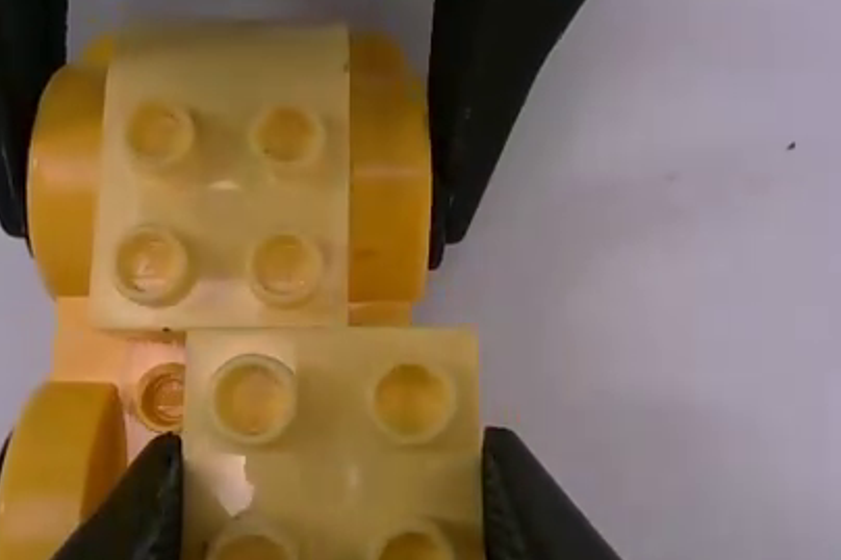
Fingertips to the matching loose pale yellow brick at pixel x=329, y=506, what's the distance?
1.3 centimeters.

